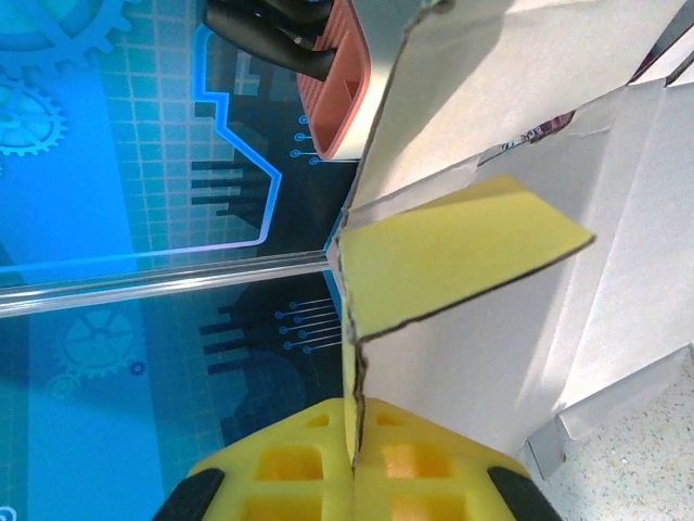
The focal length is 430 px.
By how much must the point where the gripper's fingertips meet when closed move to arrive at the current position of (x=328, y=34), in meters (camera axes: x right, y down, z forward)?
(-0.020, -0.242, 0.287)

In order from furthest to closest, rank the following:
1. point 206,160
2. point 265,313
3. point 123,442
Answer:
point 265,313 > point 123,442 > point 206,160

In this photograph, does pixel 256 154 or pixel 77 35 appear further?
pixel 256 154

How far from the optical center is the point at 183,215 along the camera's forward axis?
0.78 meters

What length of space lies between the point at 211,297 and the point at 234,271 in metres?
0.07

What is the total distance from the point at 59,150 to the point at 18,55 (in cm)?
13.8

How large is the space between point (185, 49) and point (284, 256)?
0.54 m

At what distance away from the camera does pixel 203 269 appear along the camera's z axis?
92.4cm

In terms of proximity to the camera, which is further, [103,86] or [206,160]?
[206,160]

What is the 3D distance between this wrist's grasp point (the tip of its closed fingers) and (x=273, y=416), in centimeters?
80.0

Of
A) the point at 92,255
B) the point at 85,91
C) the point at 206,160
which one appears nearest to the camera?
the point at 85,91

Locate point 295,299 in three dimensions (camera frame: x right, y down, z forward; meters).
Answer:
(-0.123, 0.079, 0.988)

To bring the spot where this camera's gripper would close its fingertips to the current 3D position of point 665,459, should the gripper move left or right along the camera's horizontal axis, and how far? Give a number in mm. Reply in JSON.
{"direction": "right", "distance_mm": 268}

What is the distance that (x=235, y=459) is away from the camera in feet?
0.22

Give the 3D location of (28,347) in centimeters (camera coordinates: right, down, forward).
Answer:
(-58.4, 15.2, 76.7)

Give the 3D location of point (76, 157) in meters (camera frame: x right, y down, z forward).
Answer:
(-0.389, -0.153, 0.600)

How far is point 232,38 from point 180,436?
2.262ft

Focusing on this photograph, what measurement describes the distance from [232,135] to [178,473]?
0.58 meters

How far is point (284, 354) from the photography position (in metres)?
0.91

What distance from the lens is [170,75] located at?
0.54m

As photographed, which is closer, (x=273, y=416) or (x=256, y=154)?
(x=256, y=154)

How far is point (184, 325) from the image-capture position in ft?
2.88

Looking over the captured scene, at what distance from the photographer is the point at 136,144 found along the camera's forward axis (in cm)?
61.4

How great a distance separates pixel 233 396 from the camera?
0.83 m

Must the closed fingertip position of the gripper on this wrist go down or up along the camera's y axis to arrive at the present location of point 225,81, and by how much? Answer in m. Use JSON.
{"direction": "up", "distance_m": 0.284}

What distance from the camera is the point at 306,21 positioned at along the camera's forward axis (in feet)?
1.20

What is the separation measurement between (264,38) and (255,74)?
0.857 feet
